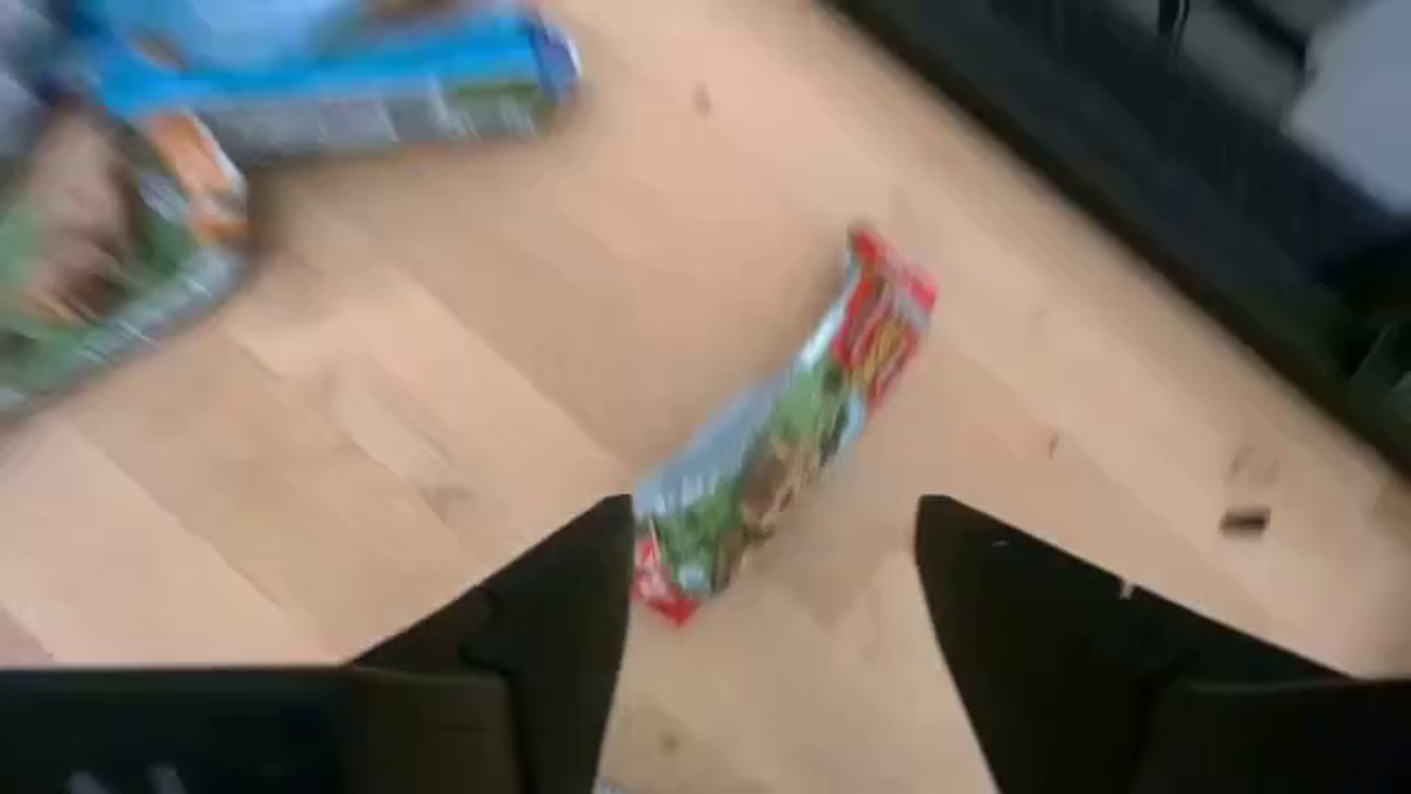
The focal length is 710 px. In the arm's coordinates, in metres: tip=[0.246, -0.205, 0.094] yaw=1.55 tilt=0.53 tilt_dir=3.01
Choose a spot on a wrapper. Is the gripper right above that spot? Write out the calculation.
Wrapper: at (713, 499)
Going straight down, the gripper lands at: (728, 523)
Error right in the image ~ -0.004 m
Error up in the image ~ 0.007 m
Image right, in the arm's axes = (cos(yaw), sin(yaw)) = (cos(1.55), sin(1.55)) = (0.021, 1.000)
Image up, in the arm's axes = (-sin(yaw), cos(yaw)) = (-1.000, 0.021)
Move = error right * image right + error up * image up = -0.004 * (0.021, 1.000) + 0.007 * (-1.000, 0.021) = (-0.007, -0.004) m
Target = tip + move = (0.246, -0.205) + (-0.007, -0.004) = (0.239, -0.209) m
Length of the move = sqrt((-0.007)**2 + (-0.004)**2) = 0.008 m
Lined up (within 0.02 m)? 0.008 < 0.02, so yes
